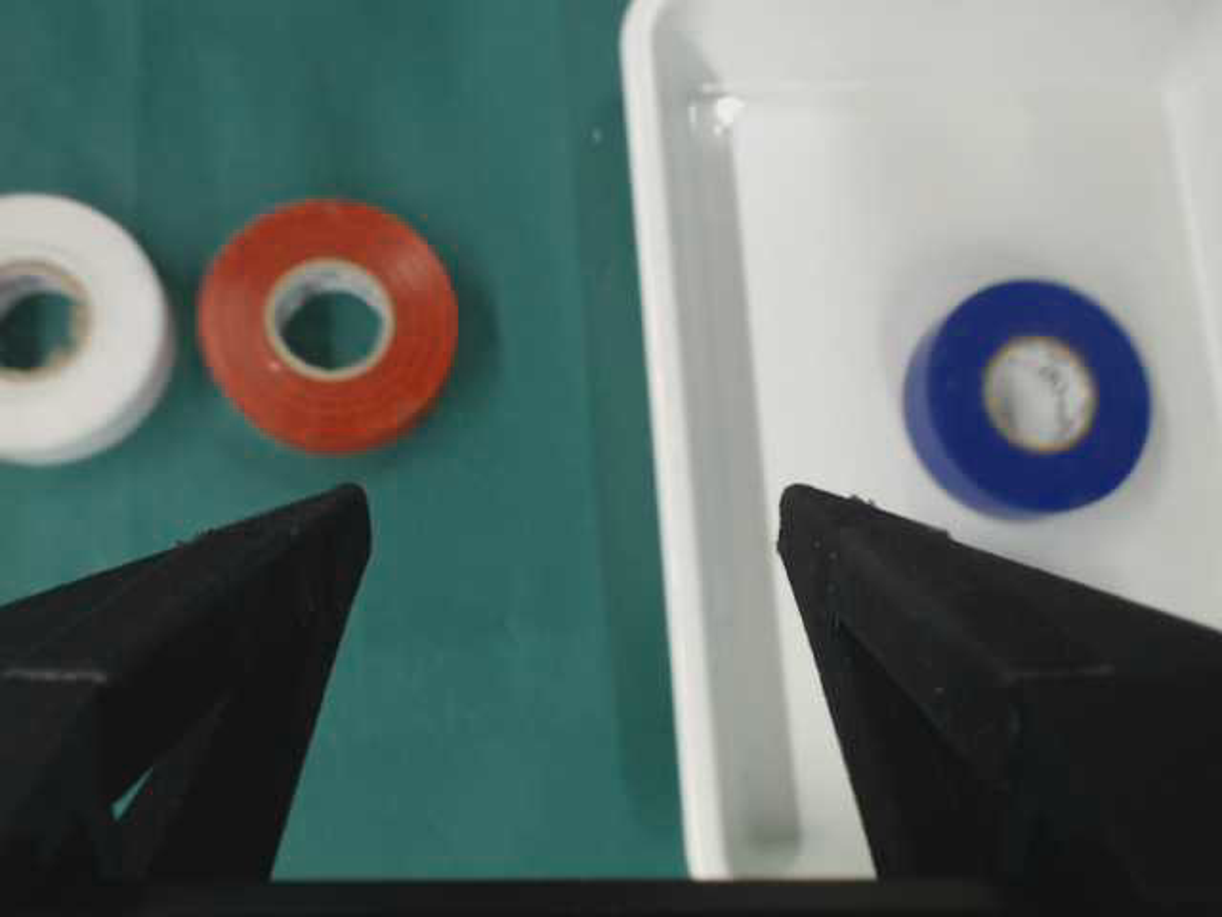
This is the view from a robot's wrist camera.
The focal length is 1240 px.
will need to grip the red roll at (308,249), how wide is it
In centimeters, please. 7.4 centimeters
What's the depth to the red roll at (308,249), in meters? 0.364 meters
